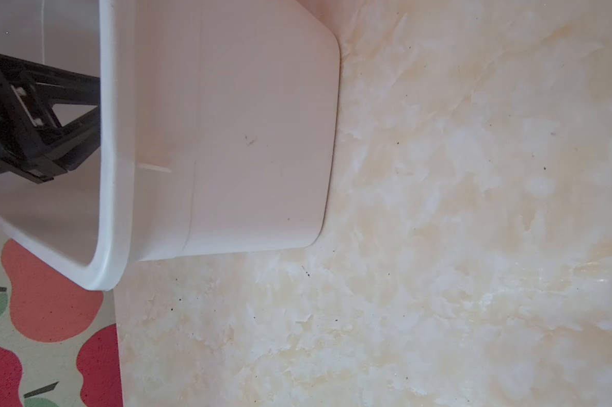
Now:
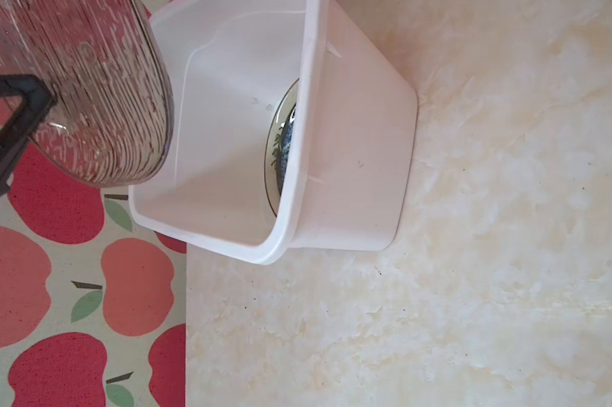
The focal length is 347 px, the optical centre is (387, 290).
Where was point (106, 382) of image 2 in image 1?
[23, 396]
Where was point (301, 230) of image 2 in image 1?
[151, 238]
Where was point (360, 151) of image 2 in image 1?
[247, 122]
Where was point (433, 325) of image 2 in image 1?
[368, 340]
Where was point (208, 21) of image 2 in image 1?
out of view
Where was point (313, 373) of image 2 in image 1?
[245, 388]
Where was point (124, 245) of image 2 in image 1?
hidden
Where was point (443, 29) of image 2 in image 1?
out of view
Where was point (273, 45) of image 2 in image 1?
out of view
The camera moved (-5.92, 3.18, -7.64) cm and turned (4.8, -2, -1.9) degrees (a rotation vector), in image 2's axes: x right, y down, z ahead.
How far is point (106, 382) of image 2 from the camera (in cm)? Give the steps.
Same point in image 1: (23, 396)
Lens distortion: small
Without the rotation = (23, 396) rotated by (-4.8, 2, 1.9) degrees = (34, 412)
Disparity in x = 34 - 106 = -72 px
Pixels from centre = 34 - 387 = -353 px
Depth = (focal length * move right - pixels from centre * move ahead) / disparity = (347 * (-5.92) - (-353) * (-7.64)) / (-72) = (-2054.24 - 2696.92) / (-72) = -4751.16 / (-72) = 66.0 cm
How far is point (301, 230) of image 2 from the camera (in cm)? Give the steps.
Same point in image 1: (151, 238)
Lens distortion: small
Without the rotation = (151, 238) rotated by (-4.8, 2, 1.9) degrees = (172, 261)
Disparity in x = 172 - 301 = -129 px
Pixels from centre = 172 - 387 = -215 px
Depth = (focal length * move right - pixels from centre * move ahead) / disparity = (347 * (-5.92) - (-215) * (-7.64)) / (-129) = (-2054.24 - 1642.6) / (-129) = -3696.84 / (-129) = 28.7 cm
